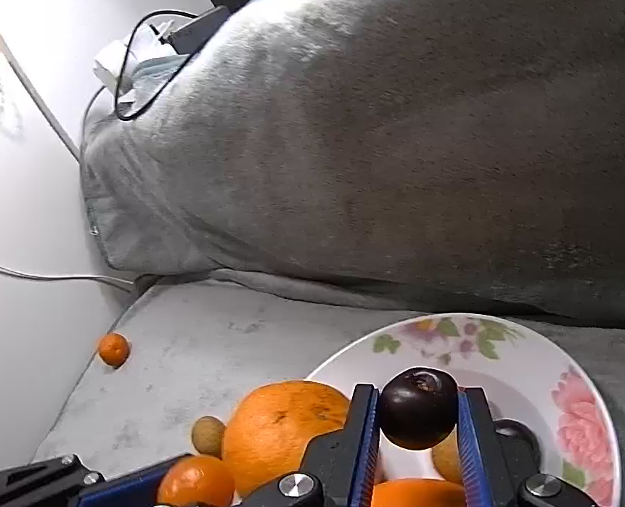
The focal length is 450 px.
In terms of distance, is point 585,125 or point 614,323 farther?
point 614,323

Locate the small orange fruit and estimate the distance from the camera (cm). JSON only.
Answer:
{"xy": [195, 480], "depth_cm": 12.5}

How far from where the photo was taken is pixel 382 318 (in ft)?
0.950

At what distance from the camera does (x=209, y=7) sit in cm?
62.6

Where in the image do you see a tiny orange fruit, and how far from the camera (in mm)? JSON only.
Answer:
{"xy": [112, 349], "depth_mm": 464}

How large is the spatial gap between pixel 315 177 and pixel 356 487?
17.7 centimetres

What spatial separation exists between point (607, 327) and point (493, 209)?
93 mm

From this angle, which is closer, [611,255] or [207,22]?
[611,255]

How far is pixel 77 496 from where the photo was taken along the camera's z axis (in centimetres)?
13.6

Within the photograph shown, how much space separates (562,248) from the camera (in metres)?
0.178

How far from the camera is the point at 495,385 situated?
0.188 meters

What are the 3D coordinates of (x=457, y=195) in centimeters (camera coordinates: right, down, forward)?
(6.3, -2.6, 19.0)

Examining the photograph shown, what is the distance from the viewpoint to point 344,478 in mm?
80

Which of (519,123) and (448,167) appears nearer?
(519,123)

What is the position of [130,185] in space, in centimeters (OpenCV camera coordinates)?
(-20.1, -7.5, 45.6)

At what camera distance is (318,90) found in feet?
0.630

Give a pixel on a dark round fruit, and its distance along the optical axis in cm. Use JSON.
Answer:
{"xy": [417, 410], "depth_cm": 11.1}

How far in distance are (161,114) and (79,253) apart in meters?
0.320

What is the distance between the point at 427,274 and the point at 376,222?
4.3 centimetres

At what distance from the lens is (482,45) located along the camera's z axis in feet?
0.456
